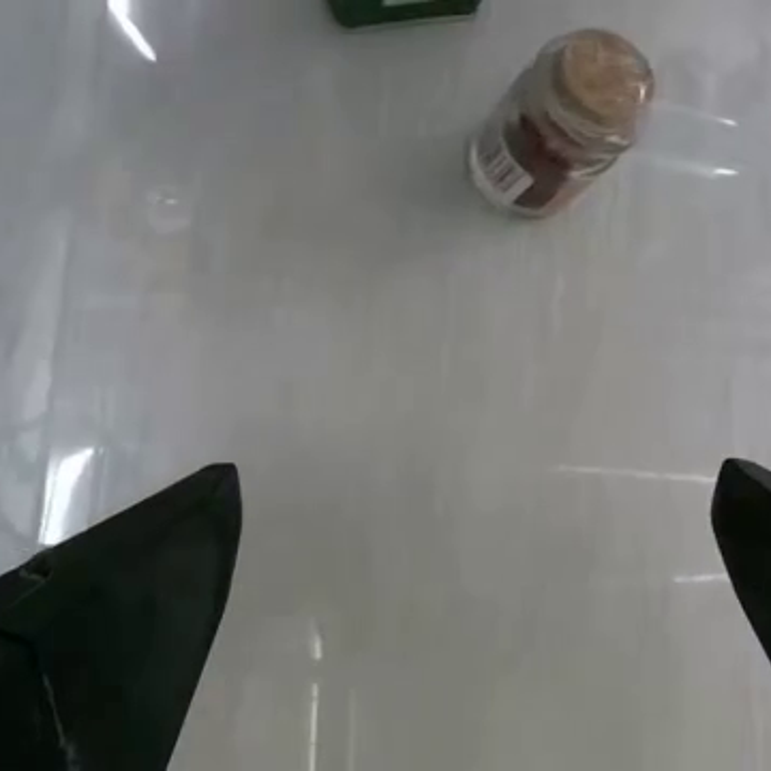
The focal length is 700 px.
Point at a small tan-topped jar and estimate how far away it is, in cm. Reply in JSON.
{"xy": [562, 129], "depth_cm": 19.8}
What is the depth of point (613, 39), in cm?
20.3
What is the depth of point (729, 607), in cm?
25.3
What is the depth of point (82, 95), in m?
0.21
